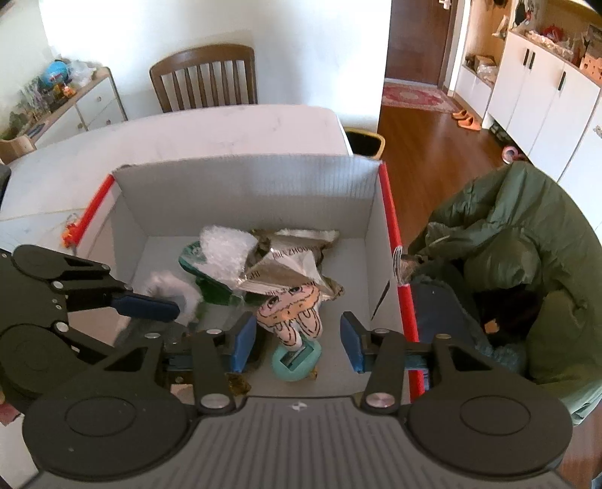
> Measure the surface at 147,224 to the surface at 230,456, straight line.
Roughly 30.7 centimetres.
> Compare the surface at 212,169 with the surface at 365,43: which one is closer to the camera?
The closer one is the surface at 212,169.
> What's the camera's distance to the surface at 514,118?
Roughly 128.6 centimetres.
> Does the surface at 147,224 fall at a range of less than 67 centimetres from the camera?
Yes
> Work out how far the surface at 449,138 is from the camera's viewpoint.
That's 159.2 centimetres.
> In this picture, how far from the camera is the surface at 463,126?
168.2 centimetres from the camera.
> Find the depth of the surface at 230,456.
4.1 centimetres.
